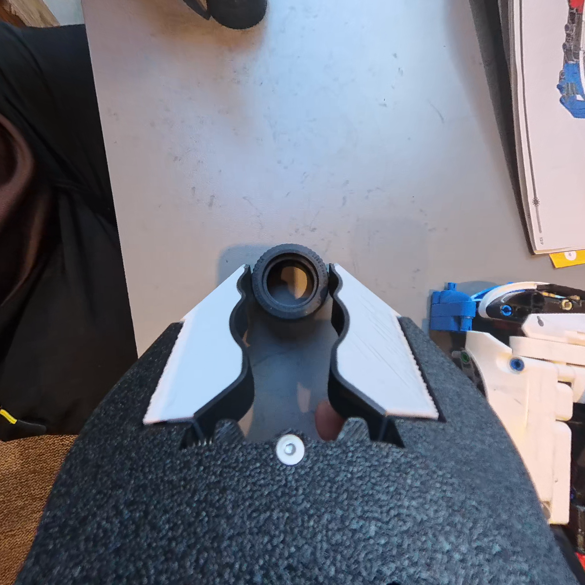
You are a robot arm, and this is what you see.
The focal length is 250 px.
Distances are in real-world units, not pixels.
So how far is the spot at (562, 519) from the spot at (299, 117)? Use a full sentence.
From the spot at (562, 519) to the spot at (299, 117) it is 245mm.

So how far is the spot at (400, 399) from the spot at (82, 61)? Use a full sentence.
From the spot at (400, 399) to the spot at (82, 61) it is 454mm.

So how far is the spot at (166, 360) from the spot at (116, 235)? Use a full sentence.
From the spot at (166, 360) to the spot at (116, 235) it is 283mm.

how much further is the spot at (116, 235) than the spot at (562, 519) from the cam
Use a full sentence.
Compared with the spot at (562, 519), the spot at (116, 235) is farther from the lens by 191mm.

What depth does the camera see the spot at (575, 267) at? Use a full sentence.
The camera depth at the spot at (575, 267) is 168mm.

